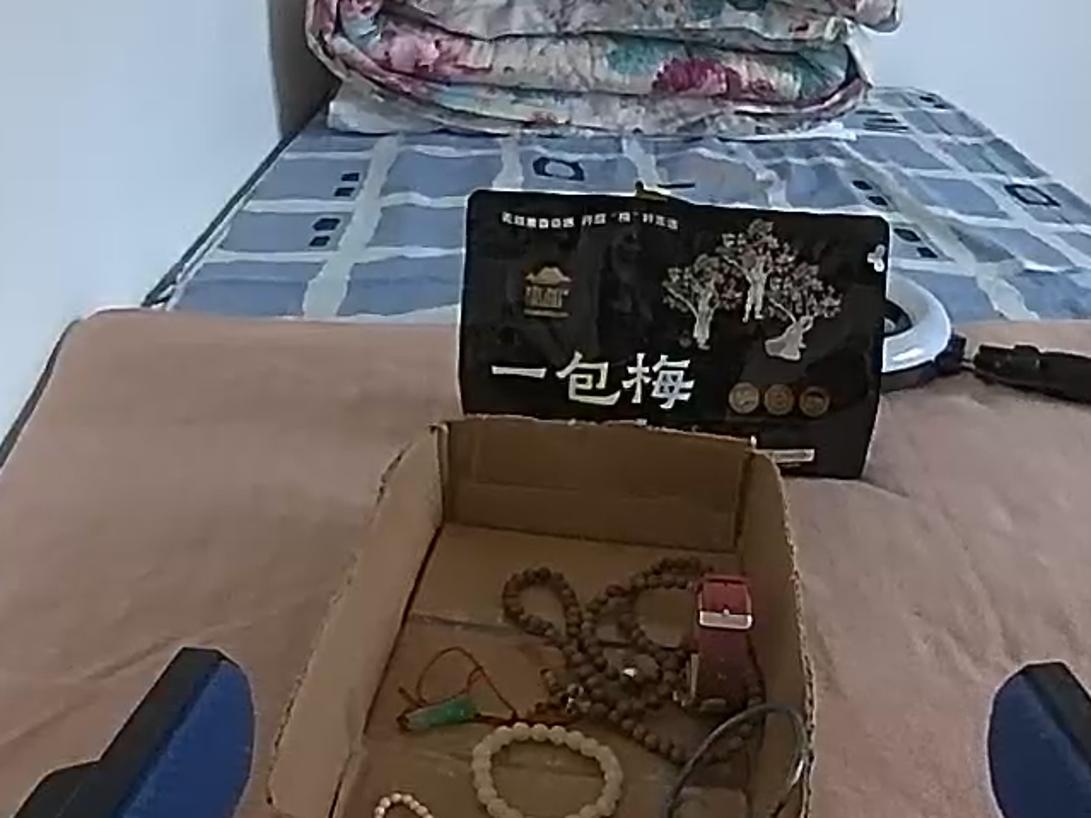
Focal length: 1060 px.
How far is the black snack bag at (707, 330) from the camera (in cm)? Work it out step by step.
Physical size ≈ 23.3 cm
Edges: (463, 306), (881, 348)
Size in pixels = √((881 − 463)² + (348 − 306)²) = 420 px
Depth = focal length × physical size ÷ size in pixels = 1060 × 23.3 ÷ 420 = 58.8 cm
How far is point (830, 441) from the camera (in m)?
0.588
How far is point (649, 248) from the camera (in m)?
0.571
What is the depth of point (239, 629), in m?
0.451
